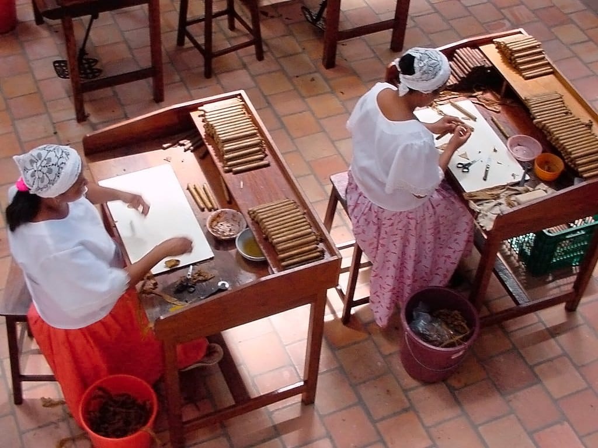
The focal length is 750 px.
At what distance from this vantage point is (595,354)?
3973 mm

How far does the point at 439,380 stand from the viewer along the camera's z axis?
3.79 metres

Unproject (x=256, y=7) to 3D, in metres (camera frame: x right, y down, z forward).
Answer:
(-0.30, -1.55, 5.34)

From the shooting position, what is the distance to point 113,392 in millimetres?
3355

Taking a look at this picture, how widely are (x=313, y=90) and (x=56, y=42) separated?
6.47 feet

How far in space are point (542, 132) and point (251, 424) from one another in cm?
205

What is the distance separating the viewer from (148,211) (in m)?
3.29

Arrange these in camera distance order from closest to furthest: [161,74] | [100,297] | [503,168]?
[100,297] → [503,168] → [161,74]

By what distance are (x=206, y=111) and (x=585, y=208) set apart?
1841 millimetres

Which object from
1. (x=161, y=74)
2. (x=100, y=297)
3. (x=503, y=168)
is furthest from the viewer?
(x=161, y=74)

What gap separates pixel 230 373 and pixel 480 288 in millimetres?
1316

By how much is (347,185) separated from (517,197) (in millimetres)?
855

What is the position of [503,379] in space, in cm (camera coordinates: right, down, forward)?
(105, 80, 385)

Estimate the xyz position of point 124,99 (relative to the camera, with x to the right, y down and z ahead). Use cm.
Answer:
(-123, -88, 528)

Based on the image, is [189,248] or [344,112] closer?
[189,248]

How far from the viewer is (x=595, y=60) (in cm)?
578

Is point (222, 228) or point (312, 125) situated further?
point (312, 125)

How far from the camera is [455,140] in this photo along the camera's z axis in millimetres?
3441

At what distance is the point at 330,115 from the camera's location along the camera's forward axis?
5.24 meters

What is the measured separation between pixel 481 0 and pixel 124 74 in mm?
3137

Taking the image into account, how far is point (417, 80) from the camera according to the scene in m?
3.13

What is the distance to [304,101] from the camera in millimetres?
5328
